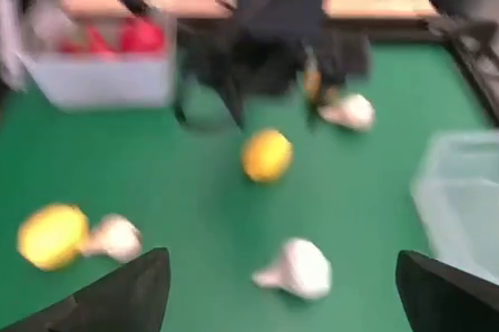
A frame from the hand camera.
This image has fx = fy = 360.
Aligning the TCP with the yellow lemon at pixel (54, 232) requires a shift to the left.
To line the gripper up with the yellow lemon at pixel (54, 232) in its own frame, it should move 20.9 centimeters to the left and 9.7 centimeters down.
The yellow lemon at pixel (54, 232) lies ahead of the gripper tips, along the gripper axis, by 23.0 centimeters.
